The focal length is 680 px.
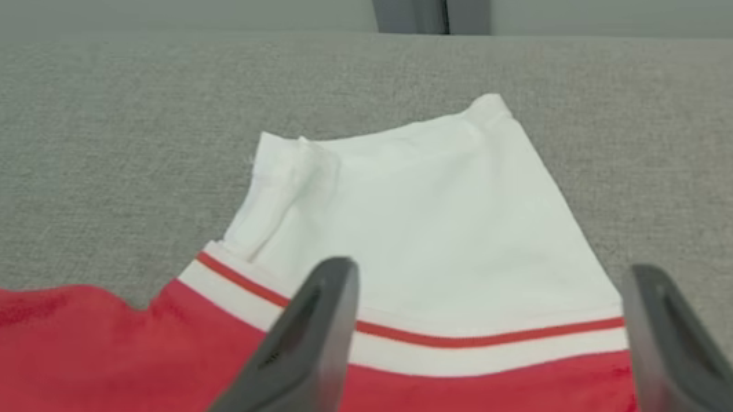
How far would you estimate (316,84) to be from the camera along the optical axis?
1.079 feet

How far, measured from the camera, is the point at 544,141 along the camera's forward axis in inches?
10.76

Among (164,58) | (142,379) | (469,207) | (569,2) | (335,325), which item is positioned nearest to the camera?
(335,325)

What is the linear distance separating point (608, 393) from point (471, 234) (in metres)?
0.08

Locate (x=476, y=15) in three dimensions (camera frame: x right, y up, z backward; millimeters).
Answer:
(101, 175, -622)

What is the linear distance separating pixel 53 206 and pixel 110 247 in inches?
1.55

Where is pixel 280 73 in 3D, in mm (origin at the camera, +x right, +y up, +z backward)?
(-40, 63, -341)

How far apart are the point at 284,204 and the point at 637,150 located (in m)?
0.14

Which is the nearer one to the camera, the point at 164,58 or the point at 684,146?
the point at 684,146

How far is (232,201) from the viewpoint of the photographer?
0.28 metres

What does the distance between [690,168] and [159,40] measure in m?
0.28

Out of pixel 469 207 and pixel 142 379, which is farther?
pixel 469 207

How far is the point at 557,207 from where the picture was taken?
0.799ft

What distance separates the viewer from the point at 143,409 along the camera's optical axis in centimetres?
22.3

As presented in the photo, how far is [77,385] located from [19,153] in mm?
134

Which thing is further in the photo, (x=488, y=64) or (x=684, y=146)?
(x=488, y=64)

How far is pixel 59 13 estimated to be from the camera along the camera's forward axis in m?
0.74

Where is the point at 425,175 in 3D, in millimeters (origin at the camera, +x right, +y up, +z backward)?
(23, 12, -266)

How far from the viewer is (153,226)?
0.915 ft

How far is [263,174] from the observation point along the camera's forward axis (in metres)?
0.25

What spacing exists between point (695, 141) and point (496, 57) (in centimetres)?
10.9

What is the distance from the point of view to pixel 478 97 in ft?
1.00

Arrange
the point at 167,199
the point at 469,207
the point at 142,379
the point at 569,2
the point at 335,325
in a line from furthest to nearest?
the point at 569,2 → the point at 167,199 → the point at 469,207 → the point at 142,379 → the point at 335,325
